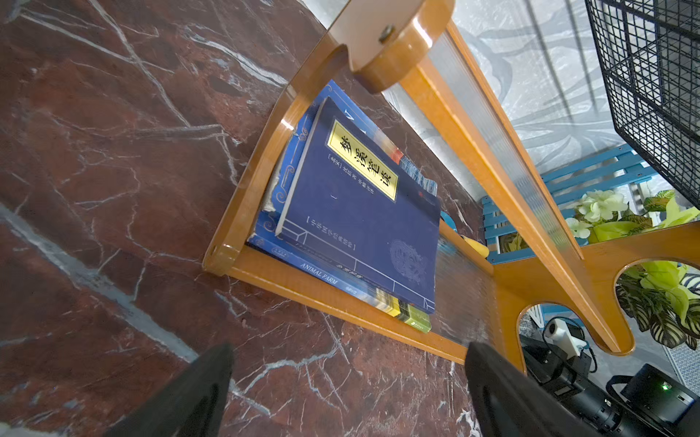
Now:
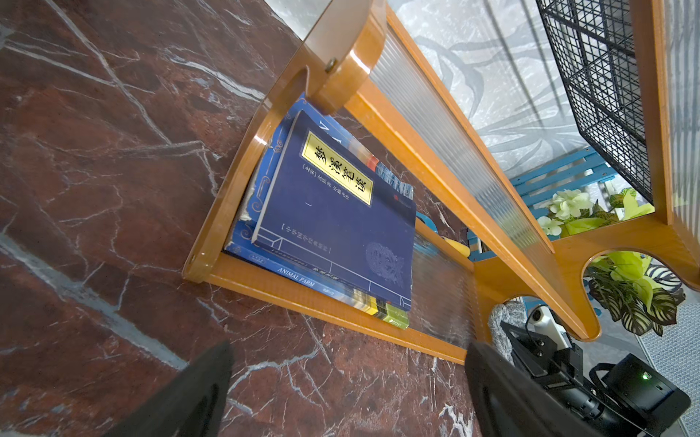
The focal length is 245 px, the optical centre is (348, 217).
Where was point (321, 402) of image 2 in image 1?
[339, 405]
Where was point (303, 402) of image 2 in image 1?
[321, 404]
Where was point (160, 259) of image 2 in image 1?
[178, 248]
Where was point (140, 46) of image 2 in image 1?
[159, 22]
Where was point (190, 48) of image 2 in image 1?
[210, 27]
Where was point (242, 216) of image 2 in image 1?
[266, 207]
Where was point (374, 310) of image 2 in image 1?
[396, 312]
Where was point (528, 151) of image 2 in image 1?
[554, 149]
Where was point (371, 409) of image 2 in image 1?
[389, 413]
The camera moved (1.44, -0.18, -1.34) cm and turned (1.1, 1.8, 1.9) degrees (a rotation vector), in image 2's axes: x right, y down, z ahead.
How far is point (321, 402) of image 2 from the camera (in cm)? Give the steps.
Same point in image 1: (339, 405)
Lens distortion: small, but non-square pixels can throw off triangulation
Estimated depth ≈ 20.7 cm
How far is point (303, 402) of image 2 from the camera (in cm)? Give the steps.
Same point in image 1: (321, 404)
Lens distortion: small, but non-square pixels can throw off triangulation
Estimated depth ≈ 19.7 cm
